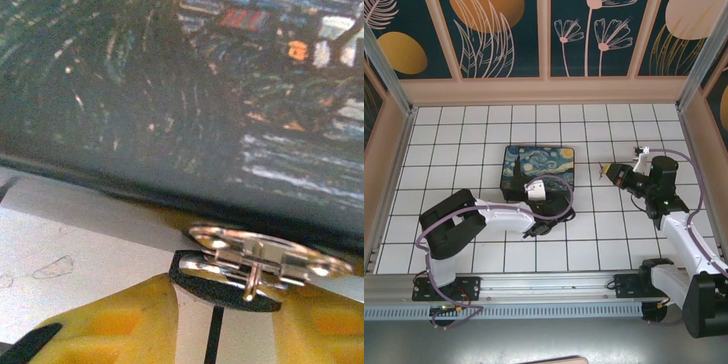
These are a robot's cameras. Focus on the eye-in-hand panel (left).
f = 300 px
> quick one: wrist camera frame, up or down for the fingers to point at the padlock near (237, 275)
up
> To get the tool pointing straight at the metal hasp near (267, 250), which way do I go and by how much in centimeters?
right by 0.9 centimetres and up by 3.1 centimetres
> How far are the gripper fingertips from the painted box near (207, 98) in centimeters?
6.0 centimetres
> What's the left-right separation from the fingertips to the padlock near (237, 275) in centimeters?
right by 0.3 centimetres
